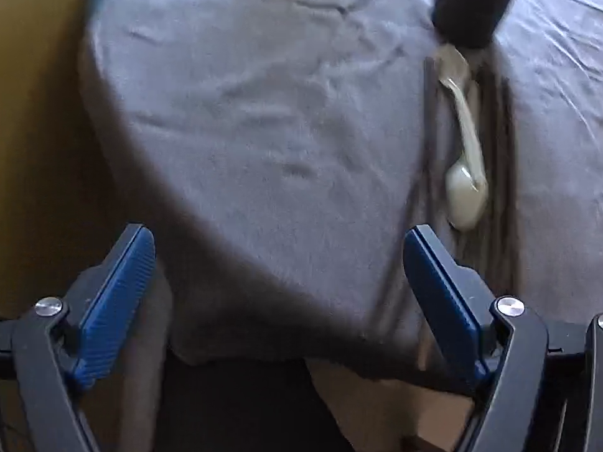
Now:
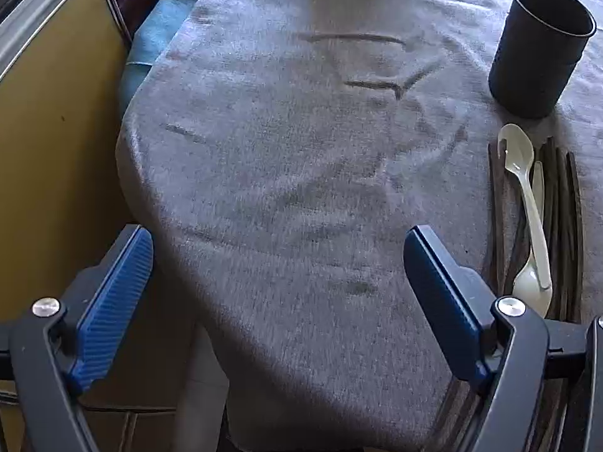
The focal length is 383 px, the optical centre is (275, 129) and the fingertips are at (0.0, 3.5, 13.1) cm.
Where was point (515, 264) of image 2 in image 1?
[448, 162]
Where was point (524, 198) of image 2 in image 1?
[457, 107]
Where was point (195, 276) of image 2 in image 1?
[143, 154]
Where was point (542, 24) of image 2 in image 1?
out of view
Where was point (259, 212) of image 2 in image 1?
[206, 102]
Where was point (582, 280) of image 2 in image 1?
[516, 188]
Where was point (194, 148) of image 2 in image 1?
[151, 50]
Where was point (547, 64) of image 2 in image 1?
out of view
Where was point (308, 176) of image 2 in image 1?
[253, 74]
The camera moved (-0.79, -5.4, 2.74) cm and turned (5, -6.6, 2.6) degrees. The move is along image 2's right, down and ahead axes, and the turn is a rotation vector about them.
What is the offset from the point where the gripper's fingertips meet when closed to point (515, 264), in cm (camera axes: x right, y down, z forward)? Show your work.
Same point in image 1: (448, 162)
Lens distortion: too large to triangulate
Depth ≈ 22.0 cm
Right of the camera ≈ 17.0 cm
Down from the camera ≈ 9.5 cm
From the fingertips = (right, down, depth) - fingertips = (17.0, 9.5, 22.0) - (0.0, 3.5, 13.1) = (17.0, 6.0, 8.9) cm
Would the fingertips close on that exact spot? no
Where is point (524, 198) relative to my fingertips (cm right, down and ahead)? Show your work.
Same point in image 1: (457, 107)
Lens distortion: too large to triangulate
Depth ≈ 23.8 cm
Right of the camera ≈ 18.5 cm
Down from the camera ≈ 5.1 cm
From the fingertips = (right, down, depth) - fingertips = (18.5, 5.1, 23.8) - (0.0, 3.5, 13.1) = (18.5, 1.6, 10.7) cm
Would the fingertips close on that exact spot? no
